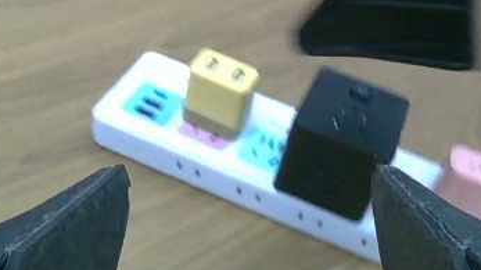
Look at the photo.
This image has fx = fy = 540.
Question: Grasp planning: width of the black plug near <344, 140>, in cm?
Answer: roughly 5.5 cm

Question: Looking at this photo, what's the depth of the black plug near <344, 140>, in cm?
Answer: roughly 29.1 cm

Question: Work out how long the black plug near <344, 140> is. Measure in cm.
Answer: roughly 7.8 cm

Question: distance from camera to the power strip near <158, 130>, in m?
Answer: roughly 0.347 m

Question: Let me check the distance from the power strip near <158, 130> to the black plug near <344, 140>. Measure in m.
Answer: roughly 0.124 m

